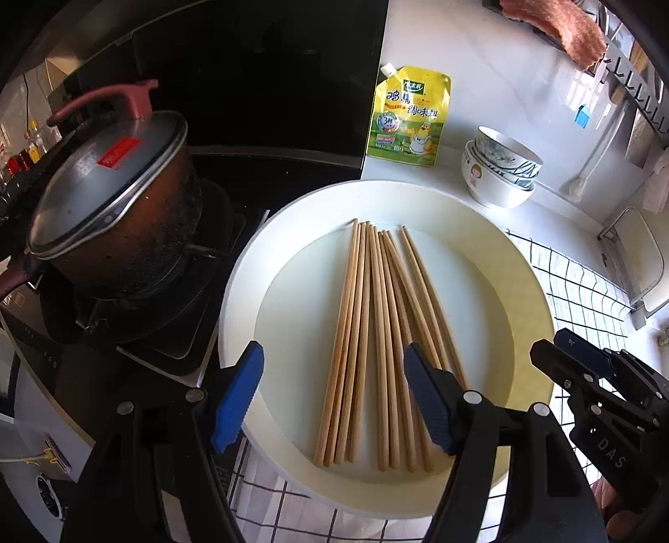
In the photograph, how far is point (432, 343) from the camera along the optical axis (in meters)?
0.21

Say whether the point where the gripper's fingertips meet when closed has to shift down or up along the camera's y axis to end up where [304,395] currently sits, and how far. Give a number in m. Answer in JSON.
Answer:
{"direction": "down", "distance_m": 0.057}

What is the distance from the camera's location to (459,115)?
0.33 metres

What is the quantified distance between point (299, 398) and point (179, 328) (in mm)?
143

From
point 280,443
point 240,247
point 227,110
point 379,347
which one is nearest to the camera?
point 280,443

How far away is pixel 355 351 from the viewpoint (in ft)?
0.67

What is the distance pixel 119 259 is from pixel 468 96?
0.51 m

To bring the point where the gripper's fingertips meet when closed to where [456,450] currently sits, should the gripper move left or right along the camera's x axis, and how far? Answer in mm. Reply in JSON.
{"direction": "right", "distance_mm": 36}

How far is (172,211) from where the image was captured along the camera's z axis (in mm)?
173

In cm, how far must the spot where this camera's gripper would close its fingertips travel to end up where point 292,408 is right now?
9.0

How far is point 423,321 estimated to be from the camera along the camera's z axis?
21.7 cm

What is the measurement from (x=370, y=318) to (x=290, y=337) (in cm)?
7.3

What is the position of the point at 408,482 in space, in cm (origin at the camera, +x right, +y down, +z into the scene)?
(6.0, 16.4, 15.3)

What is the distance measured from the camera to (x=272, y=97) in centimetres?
30.4

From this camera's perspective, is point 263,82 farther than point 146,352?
Yes

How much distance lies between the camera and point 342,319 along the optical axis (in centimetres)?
21.3

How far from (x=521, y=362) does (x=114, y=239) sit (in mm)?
370

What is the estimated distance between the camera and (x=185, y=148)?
16.9 centimetres

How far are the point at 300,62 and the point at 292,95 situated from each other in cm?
5.5

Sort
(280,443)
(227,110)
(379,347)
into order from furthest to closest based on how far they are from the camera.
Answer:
(227,110)
(379,347)
(280,443)

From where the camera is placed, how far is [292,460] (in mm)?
140

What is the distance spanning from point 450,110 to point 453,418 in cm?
45.2

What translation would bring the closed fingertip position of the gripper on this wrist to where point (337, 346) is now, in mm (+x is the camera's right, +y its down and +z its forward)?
(3, 18, 72)

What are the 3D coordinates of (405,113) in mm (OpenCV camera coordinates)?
(116, -271, 341)

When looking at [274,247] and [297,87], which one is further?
[297,87]

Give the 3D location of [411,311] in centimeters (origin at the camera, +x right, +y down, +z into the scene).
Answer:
(7.3, 3.0, 23.3)
